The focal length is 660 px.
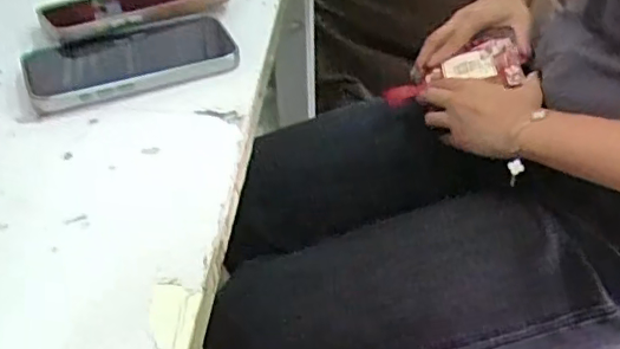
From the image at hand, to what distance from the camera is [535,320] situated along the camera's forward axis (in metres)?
0.601

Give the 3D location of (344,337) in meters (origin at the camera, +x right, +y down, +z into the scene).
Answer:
(0.032, 0.154, 0.625)

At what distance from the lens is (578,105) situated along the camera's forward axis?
618 millimetres

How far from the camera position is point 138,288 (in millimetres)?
359

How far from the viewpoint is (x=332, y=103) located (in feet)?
4.135

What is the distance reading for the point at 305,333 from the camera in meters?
0.634

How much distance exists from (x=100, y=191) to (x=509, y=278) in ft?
1.239

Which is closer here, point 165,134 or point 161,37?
point 165,134

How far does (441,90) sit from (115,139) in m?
0.374

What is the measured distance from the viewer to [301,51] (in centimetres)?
112.6

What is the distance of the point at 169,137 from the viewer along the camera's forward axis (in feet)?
1.472

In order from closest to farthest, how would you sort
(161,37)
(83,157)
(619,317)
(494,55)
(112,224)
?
(112,224)
(83,157)
(161,37)
(619,317)
(494,55)

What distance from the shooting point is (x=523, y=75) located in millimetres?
691

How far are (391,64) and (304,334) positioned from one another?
68.4 cm

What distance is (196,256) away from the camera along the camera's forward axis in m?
0.376

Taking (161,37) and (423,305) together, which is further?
(423,305)

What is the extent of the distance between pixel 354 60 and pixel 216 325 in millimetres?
670

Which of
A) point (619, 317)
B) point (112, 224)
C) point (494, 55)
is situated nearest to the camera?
point (112, 224)

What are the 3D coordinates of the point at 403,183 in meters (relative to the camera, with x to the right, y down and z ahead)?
(0.096, 0.010, 0.681)

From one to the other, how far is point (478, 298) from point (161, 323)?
35.7cm

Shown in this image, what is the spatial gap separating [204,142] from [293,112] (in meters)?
0.810

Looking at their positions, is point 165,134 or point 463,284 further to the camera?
point 463,284

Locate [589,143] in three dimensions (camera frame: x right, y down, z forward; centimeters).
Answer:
(23.1, -2.5, 53.6)
